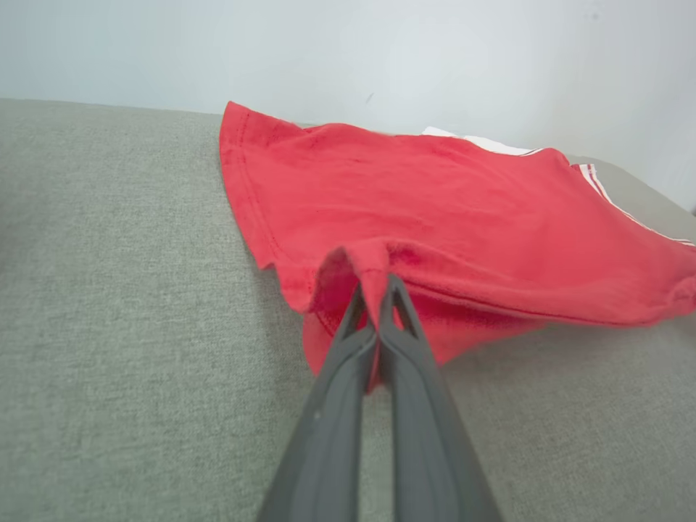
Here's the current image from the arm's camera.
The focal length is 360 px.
Measured from the camera, the farther of the surface at column 477, row 422 and the surface at column 422, row 146 is the surface at column 422, row 146.
From the look of it, the surface at column 618, row 162 is 84.3cm from the camera.
Of the surface at column 446, row 227 and the surface at column 151, row 298, the camera is closer to the surface at column 151, row 298.
As for the surface at column 664, row 502 and the surface at column 48, row 465, the farther away is the surface at column 664, row 502.
